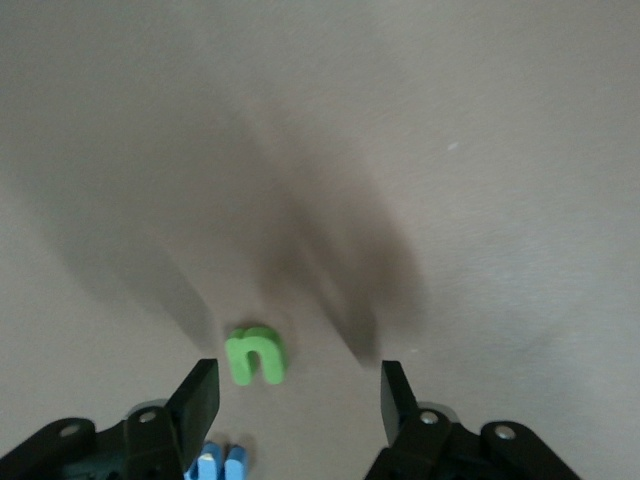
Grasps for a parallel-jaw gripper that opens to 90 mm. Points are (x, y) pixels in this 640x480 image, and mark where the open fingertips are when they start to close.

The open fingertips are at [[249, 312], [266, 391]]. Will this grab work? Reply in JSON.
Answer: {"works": true}

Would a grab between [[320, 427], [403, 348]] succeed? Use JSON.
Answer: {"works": false, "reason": "misses"}

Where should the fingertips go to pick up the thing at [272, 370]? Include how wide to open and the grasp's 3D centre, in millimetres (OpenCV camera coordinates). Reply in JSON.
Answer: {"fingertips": [[210, 355], [310, 350]], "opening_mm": 46, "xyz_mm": [-28, 48, 170]}

